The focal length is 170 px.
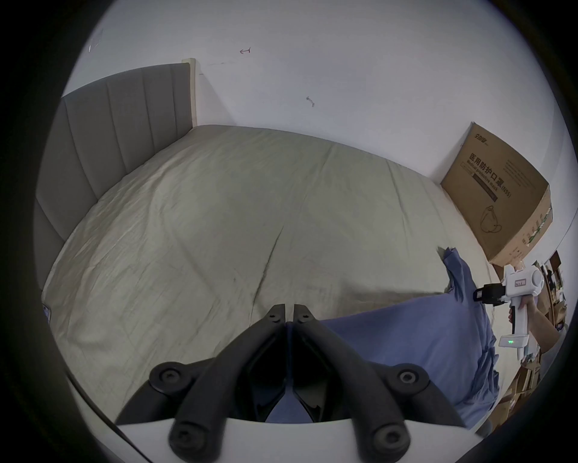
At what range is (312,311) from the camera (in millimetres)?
223

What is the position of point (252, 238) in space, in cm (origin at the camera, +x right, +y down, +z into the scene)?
(-6.4, 1.2, 28.9)

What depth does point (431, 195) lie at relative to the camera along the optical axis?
594 millimetres

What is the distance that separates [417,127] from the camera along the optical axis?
0.594 m

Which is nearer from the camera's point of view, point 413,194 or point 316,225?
point 316,225

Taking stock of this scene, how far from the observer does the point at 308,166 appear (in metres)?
0.499

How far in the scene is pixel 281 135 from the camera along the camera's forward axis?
2.221ft

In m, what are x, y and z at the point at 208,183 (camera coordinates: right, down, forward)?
(-0.195, -0.118, 0.374)

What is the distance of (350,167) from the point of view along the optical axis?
1.814 feet

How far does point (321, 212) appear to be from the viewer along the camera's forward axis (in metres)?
0.362

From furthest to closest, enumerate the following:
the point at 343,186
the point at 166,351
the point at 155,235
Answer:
the point at 343,186 > the point at 155,235 > the point at 166,351

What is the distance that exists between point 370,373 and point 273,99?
0.893m

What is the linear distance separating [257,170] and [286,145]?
0.238 metres

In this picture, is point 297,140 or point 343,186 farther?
point 297,140

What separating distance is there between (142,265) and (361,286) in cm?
37.1

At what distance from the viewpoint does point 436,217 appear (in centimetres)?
47.0

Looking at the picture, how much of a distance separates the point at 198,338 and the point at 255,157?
0.483m

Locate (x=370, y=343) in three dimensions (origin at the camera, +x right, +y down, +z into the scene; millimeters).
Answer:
(101, 140, 170)

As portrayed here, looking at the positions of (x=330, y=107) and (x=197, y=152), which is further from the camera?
(x=330, y=107)

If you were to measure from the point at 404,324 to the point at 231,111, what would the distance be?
991 millimetres

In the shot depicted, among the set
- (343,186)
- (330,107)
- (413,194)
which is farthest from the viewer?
(330,107)

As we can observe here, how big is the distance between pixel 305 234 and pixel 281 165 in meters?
0.262

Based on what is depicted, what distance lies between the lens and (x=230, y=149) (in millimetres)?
515
